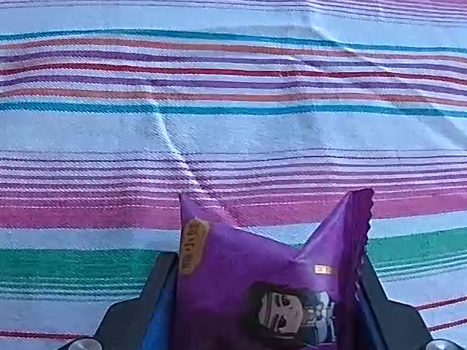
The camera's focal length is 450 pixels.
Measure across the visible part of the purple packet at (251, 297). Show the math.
True span ≈ 4.1 cm
Endpoints: (175, 293), (356, 304)
Apparent span = √((356 − 175)² + (304 − 293)²) = 181 px
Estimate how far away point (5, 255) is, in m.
0.115
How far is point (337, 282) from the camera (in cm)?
9.7
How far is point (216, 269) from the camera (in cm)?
9.8
